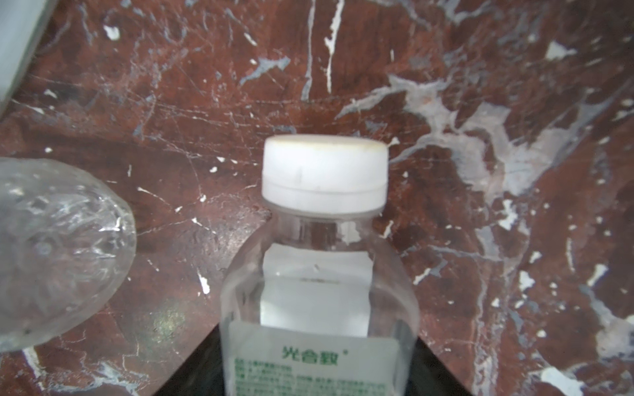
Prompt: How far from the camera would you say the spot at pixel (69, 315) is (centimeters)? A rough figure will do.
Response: 9 cm

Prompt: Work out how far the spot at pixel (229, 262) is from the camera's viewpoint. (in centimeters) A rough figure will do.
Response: 11 cm

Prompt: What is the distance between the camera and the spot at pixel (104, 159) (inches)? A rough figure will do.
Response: 4 in

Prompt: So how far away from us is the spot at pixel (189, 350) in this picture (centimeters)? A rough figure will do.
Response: 13 cm

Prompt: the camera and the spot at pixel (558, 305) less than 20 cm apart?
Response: yep

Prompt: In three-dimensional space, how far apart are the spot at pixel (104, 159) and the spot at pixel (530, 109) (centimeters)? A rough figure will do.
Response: 18 cm

